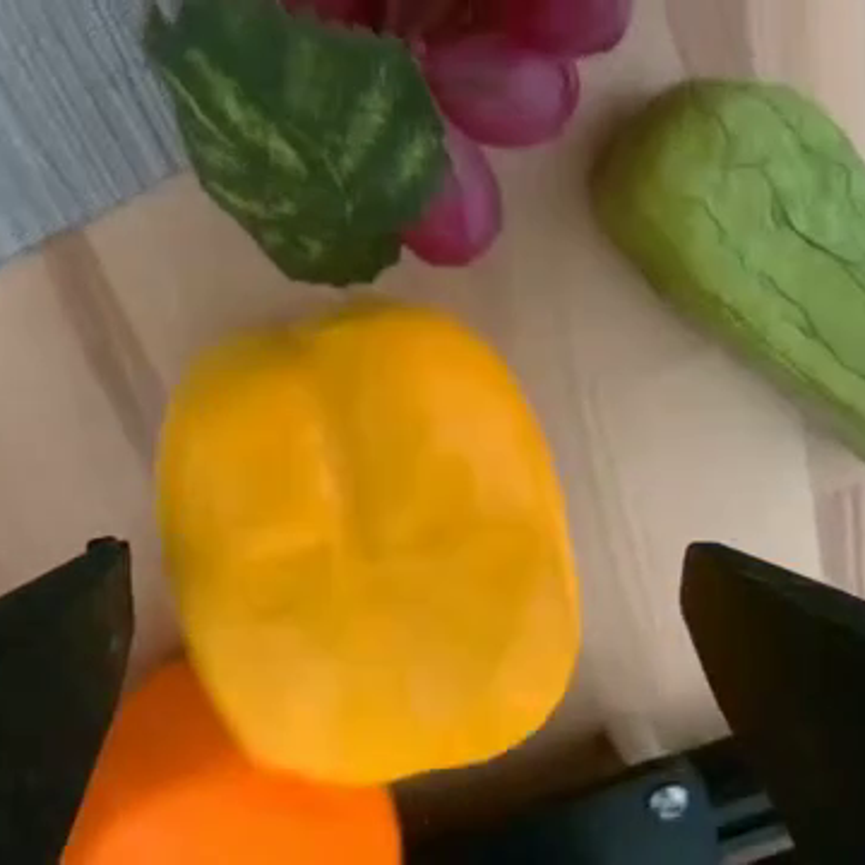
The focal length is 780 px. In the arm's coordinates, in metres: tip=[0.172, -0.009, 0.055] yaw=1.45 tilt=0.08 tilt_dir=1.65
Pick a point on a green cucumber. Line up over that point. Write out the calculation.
Green cucumber: at (834, 275)
Spot straight below the gripper: (416, 550)
Offset right in the picture: about 0.078 m
Offset up in the picture: about 0.036 m
Picture right, in the arm's axes = (cos(yaw), sin(yaw)) = (cos(1.45), sin(1.45)) = (0.121, 0.993)
Picture up, in the arm's axes = (-sin(yaw), cos(yaw)) = (-0.993, 0.121)
Move = offset right * picture right + offset up * picture up = 0.078 * (0.121, 0.993) + 0.036 * (-0.993, 0.121) = (-0.026, 0.082) m
Target = tip + move = (0.172, -0.009) + (-0.026, 0.082) = (0.146, 0.073) m
Distance to move = sqrt((-0.026)^2 + 0.082^2) = 0.086 m
Already lined up (within 0.02 m)? 0.086 >= 0.02, so no
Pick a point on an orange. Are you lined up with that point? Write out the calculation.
Orange: at (224, 782)
Spot straight below the gripper: (416, 550)
Offset right in the picture: about -0.032 m
Offset up in the picture: about -0.058 m
Picture right, in the arm's axes = (cos(yaw), sin(yaw)) = (cos(1.45), sin(1.45)) = (0.121, 0.993)
Picture up, in the arm's axes = (-sin(yaw), cos(yaw)) = (-0.993, 0.121)
Move = offset right * picture right + offset up * picture up = -0.032 * (0.121, 0.993) + (-0.058) * (-0.993, 0.121) = (0.054, -0.039) m
Target = tip + move = (0.172, -0.009) + (0.054, -0.039) = (0.226, -0.048) m
Distance to move = sqrt(0.054^2 + (-0.039)^2) = 0.067 m
Lined up (within 0.02 m)? 0.067 >= 0.02, so no
